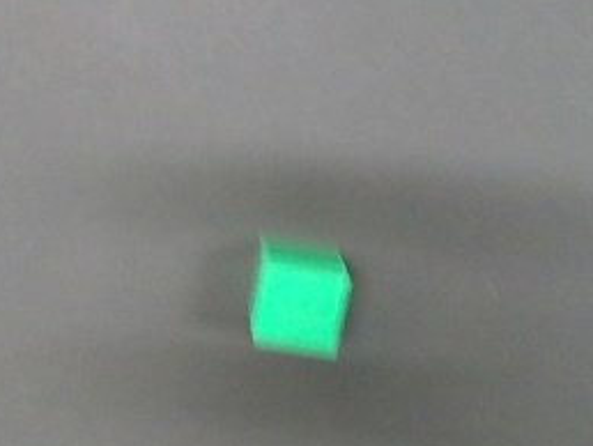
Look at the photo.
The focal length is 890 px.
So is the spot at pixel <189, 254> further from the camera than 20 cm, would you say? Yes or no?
yes

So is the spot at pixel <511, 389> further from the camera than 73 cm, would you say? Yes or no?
no

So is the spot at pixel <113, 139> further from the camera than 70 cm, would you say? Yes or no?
no

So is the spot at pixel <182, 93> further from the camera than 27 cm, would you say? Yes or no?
yes

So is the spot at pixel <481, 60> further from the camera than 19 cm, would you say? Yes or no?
yes

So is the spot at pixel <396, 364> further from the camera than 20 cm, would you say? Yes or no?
yes

